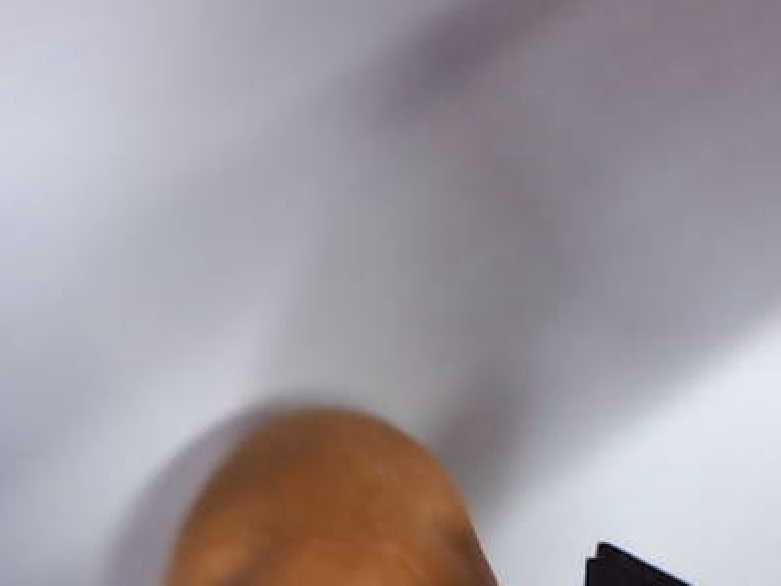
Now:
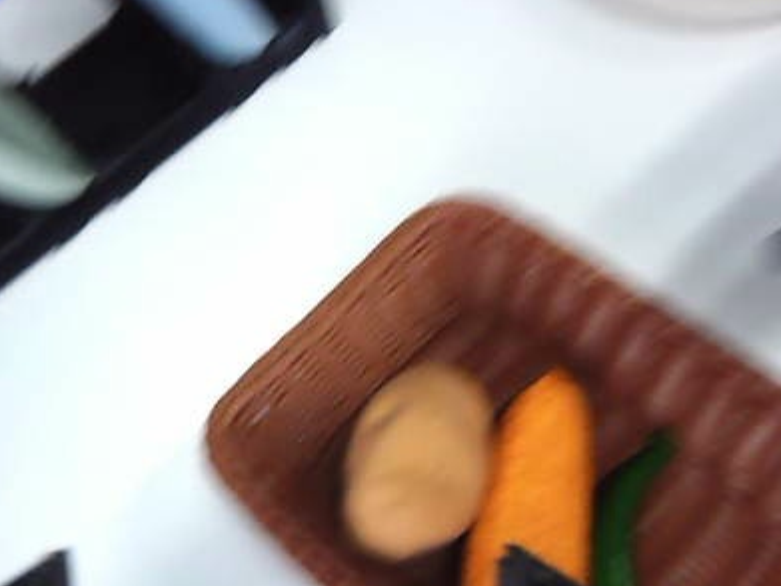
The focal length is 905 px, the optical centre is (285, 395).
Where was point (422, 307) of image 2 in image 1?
out of view
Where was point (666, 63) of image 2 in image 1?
out of view
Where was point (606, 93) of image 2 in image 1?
out of view
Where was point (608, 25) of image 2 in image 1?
out of view
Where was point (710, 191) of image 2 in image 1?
out of view
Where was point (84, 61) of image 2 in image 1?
out of view
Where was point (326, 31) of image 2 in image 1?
out of view
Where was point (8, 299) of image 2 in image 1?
out of view
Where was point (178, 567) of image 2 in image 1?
out of view
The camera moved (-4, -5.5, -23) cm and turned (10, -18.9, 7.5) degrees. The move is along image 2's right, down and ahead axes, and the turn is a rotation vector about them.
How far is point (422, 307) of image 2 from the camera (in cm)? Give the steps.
In image 1: out of view, so can't triangulate
Depth by eye ~ 46.6 cm
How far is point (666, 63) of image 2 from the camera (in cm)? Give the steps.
In image 1: out of view, so can't triangulate
Depth by eye ~ 53.0 cm
